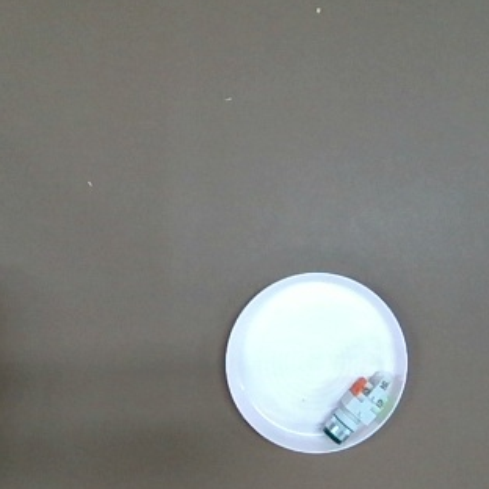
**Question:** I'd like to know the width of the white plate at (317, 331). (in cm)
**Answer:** 18.4 cm

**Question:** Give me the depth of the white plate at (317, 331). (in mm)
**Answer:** 624 mm

